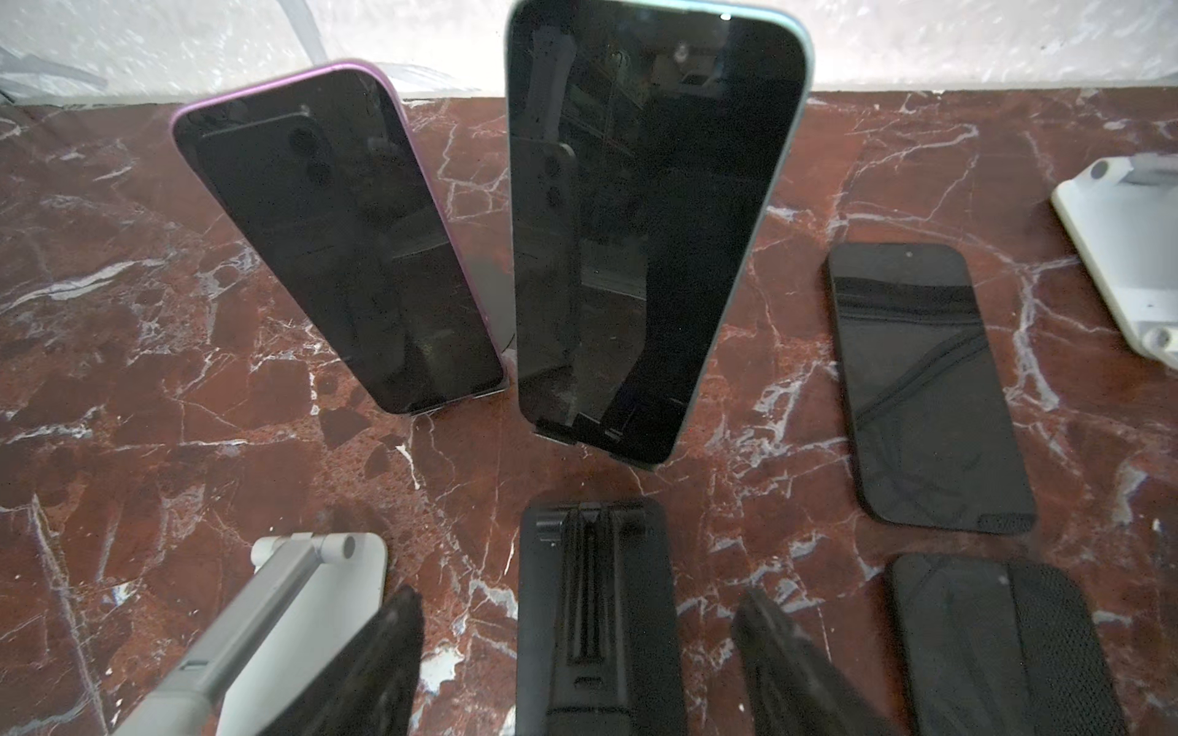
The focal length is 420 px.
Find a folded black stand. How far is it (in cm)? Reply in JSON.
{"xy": [599, 606], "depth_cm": 14.6}
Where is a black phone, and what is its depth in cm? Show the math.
Position in the image: (924, 382)
Edges: (905, 244), (951, 530)
Span in the image = √((951 - 905)² + (530 - 244)²) = 290 px
Actual span ≈ 14.6 cm
Distance = focal length × actual span / span in the image = 420 × 14.6 / 290 = 21.1 cm
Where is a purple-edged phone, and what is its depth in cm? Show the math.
Position in the image: (338, 235)
Edges: (271, 81), (403, 414)
Span in the image = √((403 - 271)² + (414 - 81)²) = 358 px
Actual span ≈ 14.6 cm
Distance = focal length × actual span / span in the image = 420 × 14.6 / 358 = 17.1 cm
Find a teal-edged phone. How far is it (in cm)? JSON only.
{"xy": [643, 222], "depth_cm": 11.5}
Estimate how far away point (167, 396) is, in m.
0.257
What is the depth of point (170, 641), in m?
0.203
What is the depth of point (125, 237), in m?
0.318
